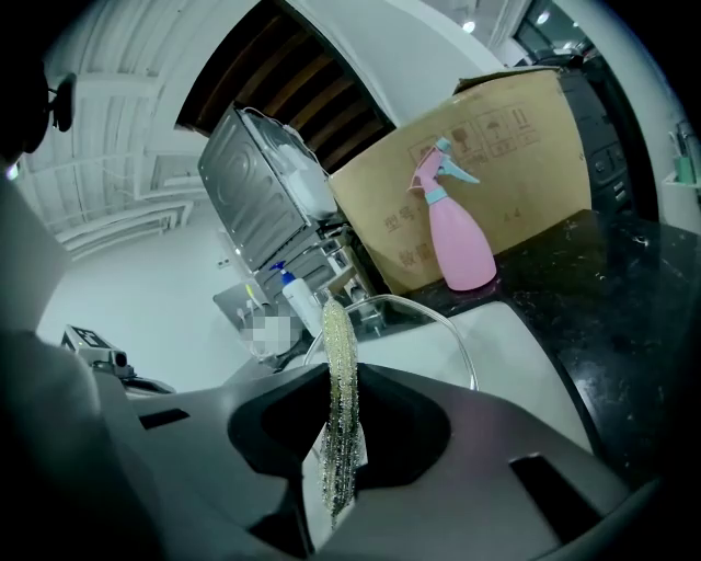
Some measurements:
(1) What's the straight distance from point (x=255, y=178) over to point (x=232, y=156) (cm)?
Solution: around 22.2 centimeters
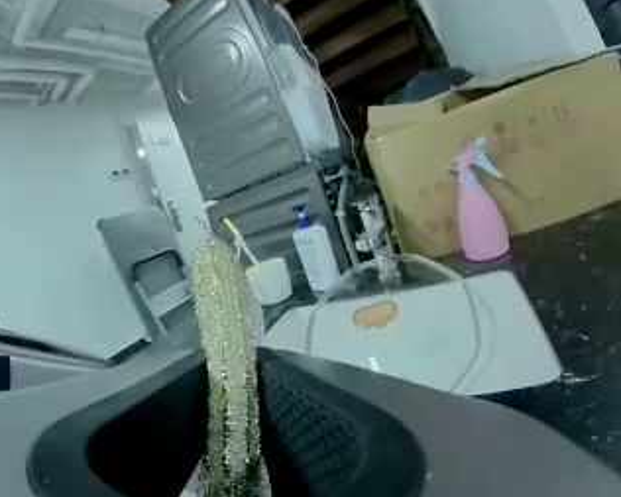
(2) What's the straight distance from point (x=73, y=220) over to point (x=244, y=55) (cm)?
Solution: around 185.5 centimeters
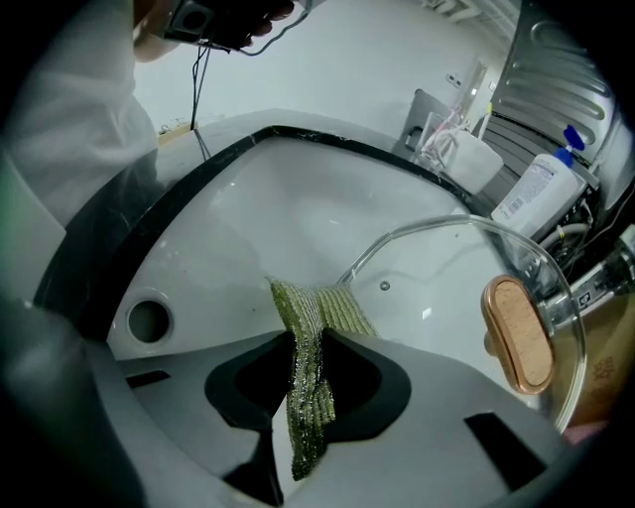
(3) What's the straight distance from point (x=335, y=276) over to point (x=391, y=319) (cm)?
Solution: around 11.3 centimeters
